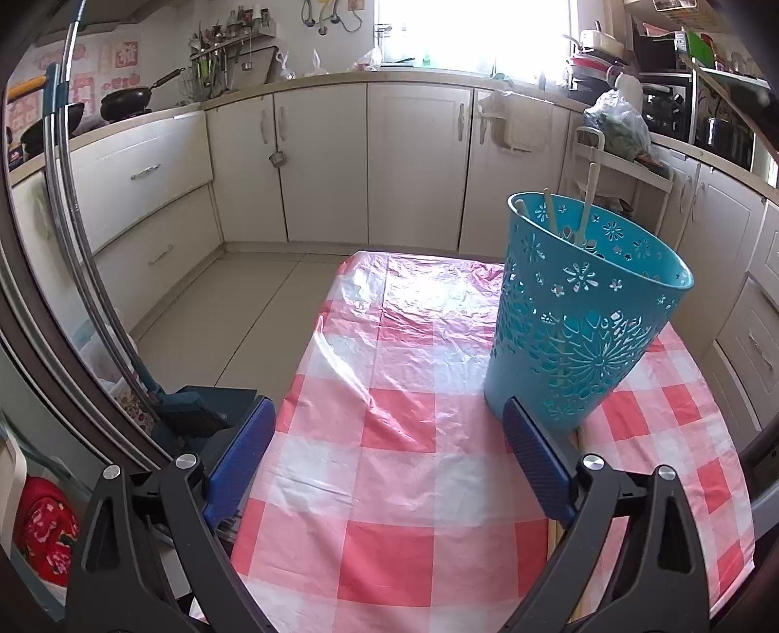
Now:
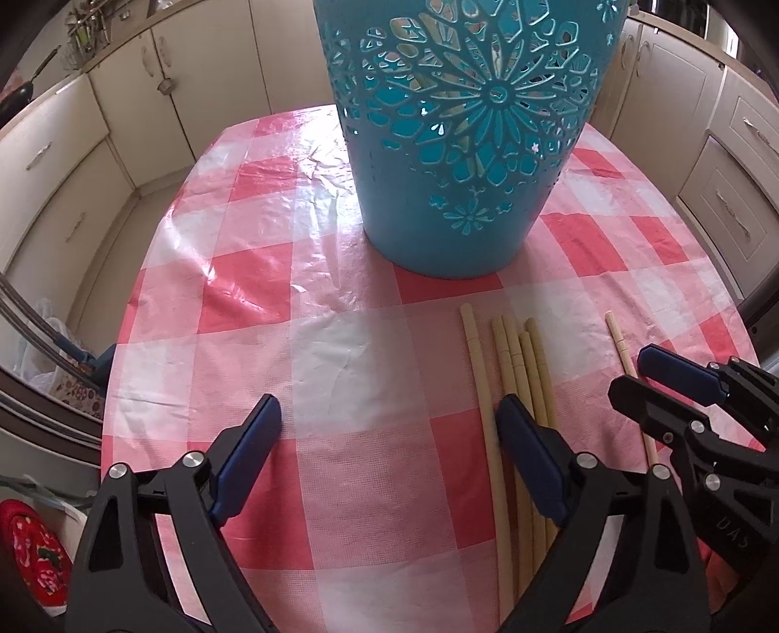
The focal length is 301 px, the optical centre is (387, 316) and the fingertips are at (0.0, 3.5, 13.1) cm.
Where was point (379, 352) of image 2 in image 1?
[490, 481]
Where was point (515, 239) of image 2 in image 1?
[579, 420]
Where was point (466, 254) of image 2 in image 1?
[551, 428]
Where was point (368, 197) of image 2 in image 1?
[503, 385]
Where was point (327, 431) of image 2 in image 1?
[455, 525]
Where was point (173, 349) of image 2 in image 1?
[336, 452]
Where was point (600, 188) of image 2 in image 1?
[644, 364]
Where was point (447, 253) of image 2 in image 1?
[540, 426]
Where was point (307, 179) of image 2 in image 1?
[441, 339]
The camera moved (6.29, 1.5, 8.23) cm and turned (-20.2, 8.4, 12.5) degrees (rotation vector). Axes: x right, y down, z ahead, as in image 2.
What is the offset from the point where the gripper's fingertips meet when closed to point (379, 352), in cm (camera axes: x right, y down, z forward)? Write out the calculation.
Match in image 1: (490, 481)
Lens distortion: too large to triangulate
Depth by eye ~ 13.2 cm
Right of the camera = (x - centre x) * depth / focal length = (379 - 387) * 13.2 / 301 = -0.4 cm
Down from the camera = (y - centre y) * depth / focal length = (352 - 316) * 13.2 / 301 = 1.6 cm
Offset = (right, down, depth) - fingertips = (-0.4, 1.6, 13.2) - (0.0, 3.5, 13.1) = (-0.4, -1.9, 0.1) cm
Would closing now pinch that exact spot? maybe
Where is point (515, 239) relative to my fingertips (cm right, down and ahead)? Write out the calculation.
Match in image 1: (579, 420)
Lens distortion: too large to triangulate
Depth by eye ~ 13.6 cm
Right of the camera ~ 6.3 cm
Down from the camera ~ -3.8 cm
Offset = (right, down, depth) - fingertips = (6.3, -3.8, 13.6) - (0.0, 3.5, 13.1) = (6.3, -7.3, 0.5) cm
Would closing now pinch that exact spot? no
